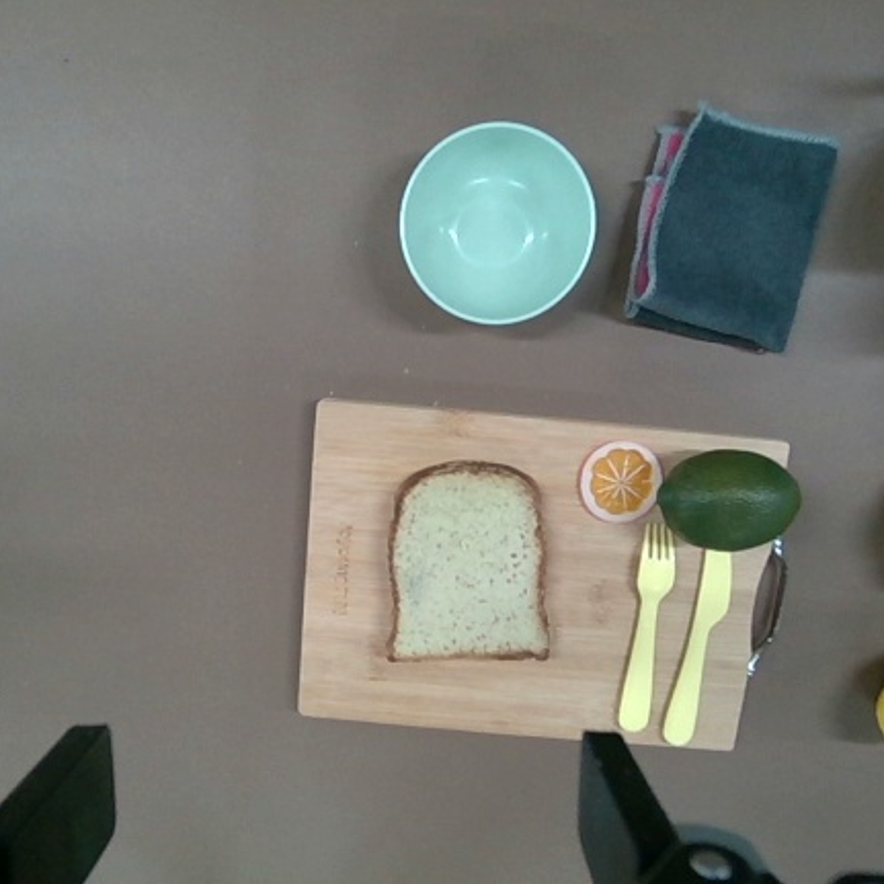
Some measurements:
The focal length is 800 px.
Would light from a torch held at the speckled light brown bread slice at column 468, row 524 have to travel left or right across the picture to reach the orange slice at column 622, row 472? Right
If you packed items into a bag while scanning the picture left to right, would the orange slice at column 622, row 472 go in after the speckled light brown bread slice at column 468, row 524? Yes
